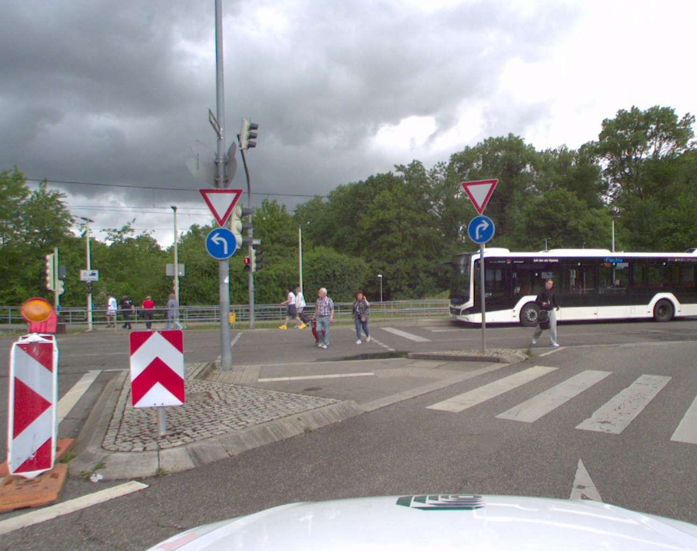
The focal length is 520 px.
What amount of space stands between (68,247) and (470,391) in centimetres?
3787

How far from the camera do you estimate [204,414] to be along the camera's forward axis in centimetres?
618

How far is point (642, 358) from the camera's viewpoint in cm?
1012

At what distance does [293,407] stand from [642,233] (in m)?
68.6

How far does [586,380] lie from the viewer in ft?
26.3

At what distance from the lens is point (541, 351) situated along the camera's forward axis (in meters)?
11.8

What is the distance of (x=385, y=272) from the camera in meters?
61.3

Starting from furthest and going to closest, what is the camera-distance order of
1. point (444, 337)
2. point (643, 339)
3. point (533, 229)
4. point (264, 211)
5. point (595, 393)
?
point (264, 211), point (533, 229), point (444, 337), point (643, 339), point (595, 393)

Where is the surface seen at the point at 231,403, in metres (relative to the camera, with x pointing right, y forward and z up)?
(-1.39, 6.81, -1.58)

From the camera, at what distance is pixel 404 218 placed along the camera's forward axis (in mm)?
64076

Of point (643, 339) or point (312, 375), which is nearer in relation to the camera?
point (312, 375)

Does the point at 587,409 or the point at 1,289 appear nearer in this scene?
the point at 587,409

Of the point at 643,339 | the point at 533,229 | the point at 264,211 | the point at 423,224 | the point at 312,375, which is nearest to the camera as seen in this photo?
the point at 312,375

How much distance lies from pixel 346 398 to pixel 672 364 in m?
6.81

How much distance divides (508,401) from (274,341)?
10743 mm

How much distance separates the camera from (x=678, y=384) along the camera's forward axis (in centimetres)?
739

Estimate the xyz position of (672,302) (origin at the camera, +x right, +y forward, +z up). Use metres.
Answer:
(13.68, 20.04, -1.10)

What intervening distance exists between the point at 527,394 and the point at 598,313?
47.0 ft

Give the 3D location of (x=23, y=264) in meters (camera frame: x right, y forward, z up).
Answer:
(-20.63, 38.21, 0.61)

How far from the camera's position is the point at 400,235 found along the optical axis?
6166 centimetres

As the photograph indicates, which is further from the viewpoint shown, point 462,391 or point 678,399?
point 462,391

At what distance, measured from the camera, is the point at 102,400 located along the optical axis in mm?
7356

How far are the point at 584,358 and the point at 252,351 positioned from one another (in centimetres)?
838
